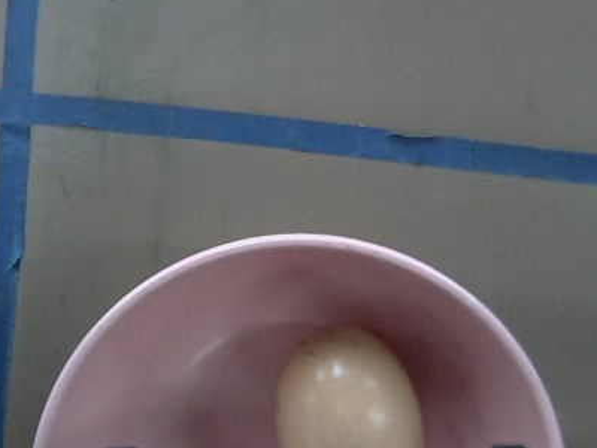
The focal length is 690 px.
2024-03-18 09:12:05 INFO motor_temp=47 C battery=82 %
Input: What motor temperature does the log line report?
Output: The log line reports a motor temperature of 47 C.
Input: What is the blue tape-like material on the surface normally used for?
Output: It is normally used for masking off areas when painting or for marking out lines.
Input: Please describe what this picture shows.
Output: A pale tan, egg-shaped object sits inside a pink bowl on a greyish surface marked with strips of blue tape.
Input: From the camera's point of view, is the spot at pixel [354, 317] more than 40cm away? (Y/N)
Output: N
Input: Give me the depth of the egg at pixel [351, 426].
Output: Approx. 19.3cm
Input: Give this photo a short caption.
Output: Egg in a pink bowl
Input: Distance from the egg at pixel [351, 426] to the spot at pixel [238, 48]?
Output: Approx. 12.1cm
